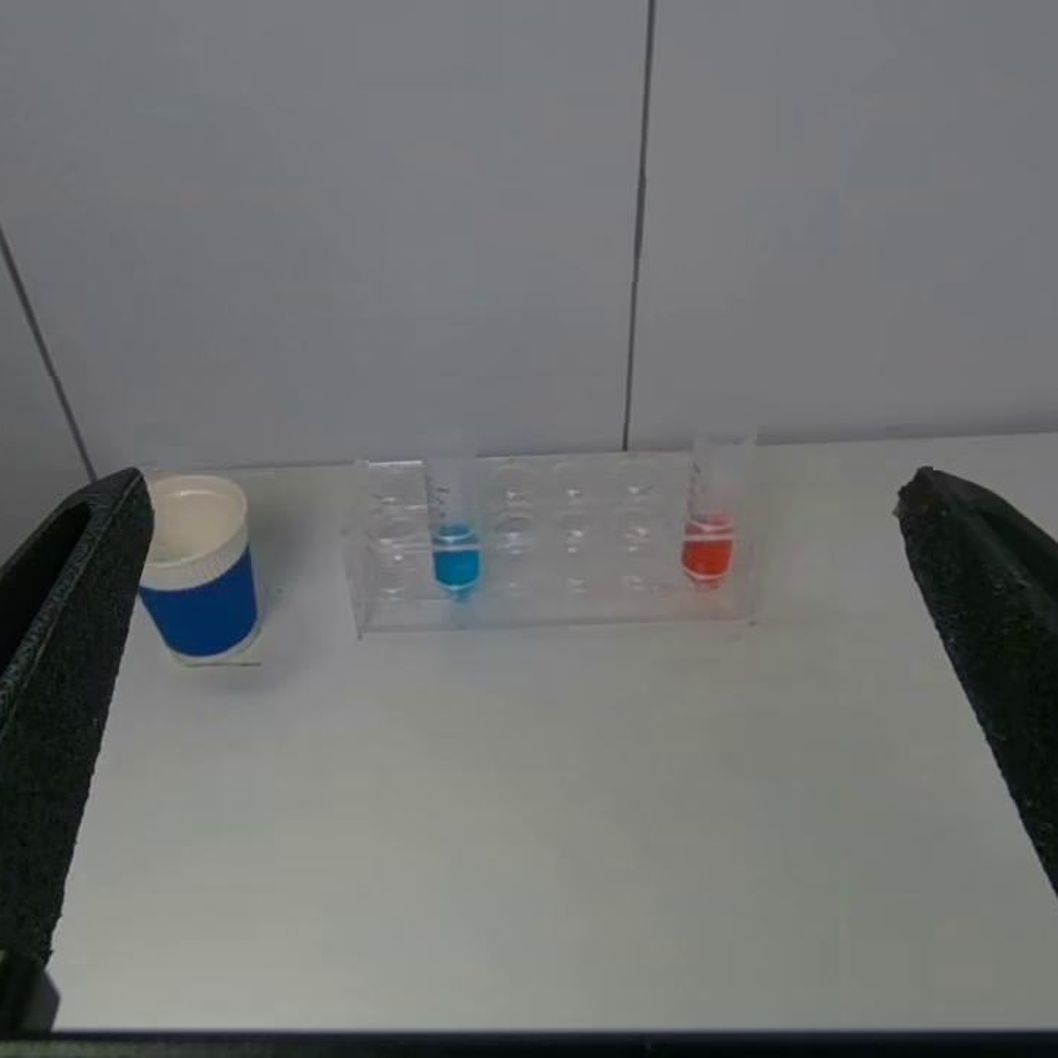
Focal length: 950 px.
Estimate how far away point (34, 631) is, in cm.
8.9
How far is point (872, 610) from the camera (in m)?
0.566
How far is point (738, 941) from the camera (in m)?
0.421
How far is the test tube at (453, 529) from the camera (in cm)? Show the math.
True size ≈ 9.2 cm
Edge pixels: (447, 444), (458, 598)
Apparent size = √((458 - 447)² + (598 - 444)²) = 154 px
Distance = focal length × true size / apparent size = 950 × 9.2 / 154 = 56.8 cm
